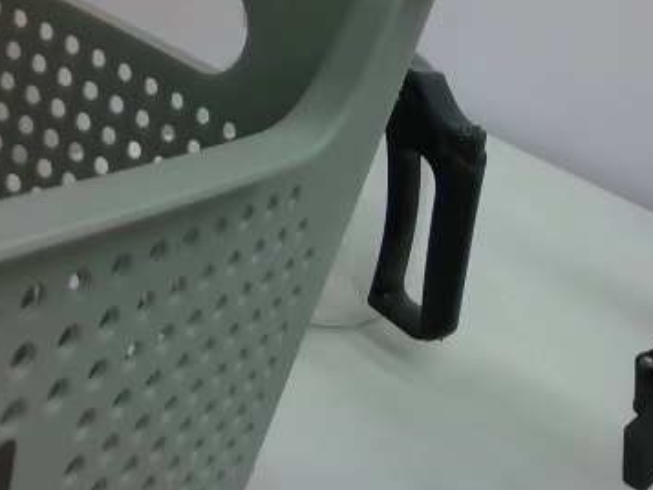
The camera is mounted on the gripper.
The point at <39, 357> has a depth from the camera of 17.0 centimeters.
distance from the point at <39, 357> to the point at <514, 286> is roughly 46.7 centimeters
The point at <443, 238> has a depth from the camera of 45.6 centimeters.
Looking through the camera, the point at <289, 11> is about 30.6 centimeters away.
The point at <46, 161> lies at roughly 35.5 centimeters from the camera.
From the look of it, the point at <514, 286> is 61.4 centimeters from the camera.
The 3D distance between the point at <46, 161> and the point at <580, 214> comes to 48.9 centimeters.
